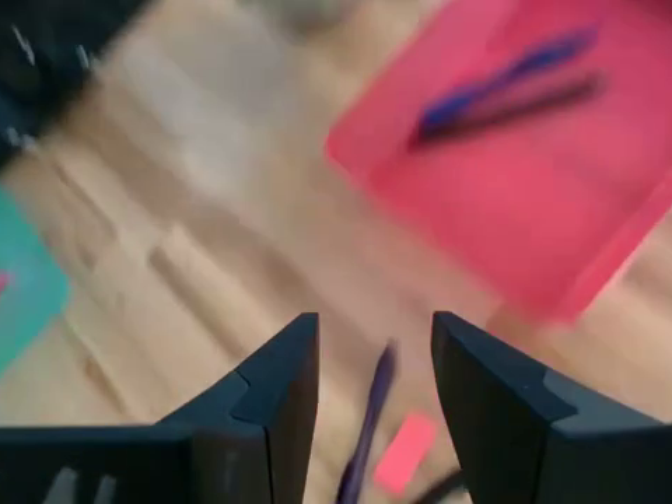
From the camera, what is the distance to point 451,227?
1.066 feet

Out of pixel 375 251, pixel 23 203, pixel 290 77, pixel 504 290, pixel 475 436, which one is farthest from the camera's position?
pixel 23 203

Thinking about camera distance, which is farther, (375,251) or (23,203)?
(23,203)

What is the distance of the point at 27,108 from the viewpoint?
45.5 cm

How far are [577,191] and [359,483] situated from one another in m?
0.244

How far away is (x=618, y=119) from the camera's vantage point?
311 mm

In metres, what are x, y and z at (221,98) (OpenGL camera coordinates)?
(-0.103, 0.139, -0.413)

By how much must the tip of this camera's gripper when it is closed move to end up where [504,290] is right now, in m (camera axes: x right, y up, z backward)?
(0.102, -0.007, -0.195)

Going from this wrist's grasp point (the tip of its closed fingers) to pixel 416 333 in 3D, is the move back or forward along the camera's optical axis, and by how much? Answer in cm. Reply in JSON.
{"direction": "forward", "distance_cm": 20.3}

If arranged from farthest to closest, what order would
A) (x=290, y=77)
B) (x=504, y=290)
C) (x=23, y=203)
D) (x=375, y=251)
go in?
(x=23, y=203) → (x=290, y=77) → (x=375, y=251) → (x=504, y=290)

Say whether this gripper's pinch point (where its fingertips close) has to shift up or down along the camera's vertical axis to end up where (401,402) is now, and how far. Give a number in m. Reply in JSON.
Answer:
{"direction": "down", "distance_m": 0.082}

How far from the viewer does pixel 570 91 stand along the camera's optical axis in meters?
0.325

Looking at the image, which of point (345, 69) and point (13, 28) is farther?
point (13, 28)

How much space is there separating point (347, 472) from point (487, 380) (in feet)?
0.847

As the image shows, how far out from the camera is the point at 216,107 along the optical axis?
413mm

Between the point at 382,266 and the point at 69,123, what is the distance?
0.361 meters

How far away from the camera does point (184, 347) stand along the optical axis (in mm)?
358

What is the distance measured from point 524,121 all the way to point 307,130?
168 mm

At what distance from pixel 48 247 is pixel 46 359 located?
10.5 cm

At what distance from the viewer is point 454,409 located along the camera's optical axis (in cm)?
9.1

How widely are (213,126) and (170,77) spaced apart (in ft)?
0.267

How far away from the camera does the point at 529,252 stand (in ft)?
1.003

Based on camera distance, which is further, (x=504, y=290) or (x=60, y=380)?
(x=60, y=380)

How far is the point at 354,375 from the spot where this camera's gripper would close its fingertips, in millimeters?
218

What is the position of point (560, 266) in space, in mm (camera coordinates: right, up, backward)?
(148, -10, -298)

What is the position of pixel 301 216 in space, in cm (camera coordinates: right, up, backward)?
(-2.7, 2.8, -36.0)

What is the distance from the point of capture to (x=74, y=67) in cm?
46.3
